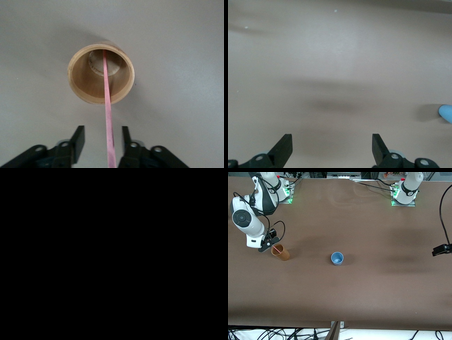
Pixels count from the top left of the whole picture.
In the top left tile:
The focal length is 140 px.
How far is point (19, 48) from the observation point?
272 mm

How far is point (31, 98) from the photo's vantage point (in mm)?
310

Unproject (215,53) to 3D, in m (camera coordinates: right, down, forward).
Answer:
(0.219, -0.066, 0.286)

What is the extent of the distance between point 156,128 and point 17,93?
34.4 cm

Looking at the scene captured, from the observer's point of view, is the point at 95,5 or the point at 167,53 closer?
the point at 95,5

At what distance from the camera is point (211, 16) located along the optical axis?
0.857 ft

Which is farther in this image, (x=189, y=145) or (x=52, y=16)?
(x=189, y=145)

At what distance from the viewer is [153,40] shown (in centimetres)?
27.3

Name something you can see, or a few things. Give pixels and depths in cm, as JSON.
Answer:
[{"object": "thin straight pink chopstick", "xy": [108, 115], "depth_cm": 16.5}]

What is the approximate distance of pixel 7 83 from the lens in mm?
296

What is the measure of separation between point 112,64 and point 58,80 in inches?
4.94

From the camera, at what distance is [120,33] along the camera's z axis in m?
0.267

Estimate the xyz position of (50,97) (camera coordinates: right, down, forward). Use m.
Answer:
(-0.144, 0.030, 0.310)

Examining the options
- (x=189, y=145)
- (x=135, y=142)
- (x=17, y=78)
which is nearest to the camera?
(x=135, y=142)

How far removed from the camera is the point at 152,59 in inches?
11.28

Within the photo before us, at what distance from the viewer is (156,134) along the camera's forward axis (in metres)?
0.354

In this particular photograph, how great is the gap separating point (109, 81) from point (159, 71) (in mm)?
120

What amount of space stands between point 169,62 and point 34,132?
0.367 m
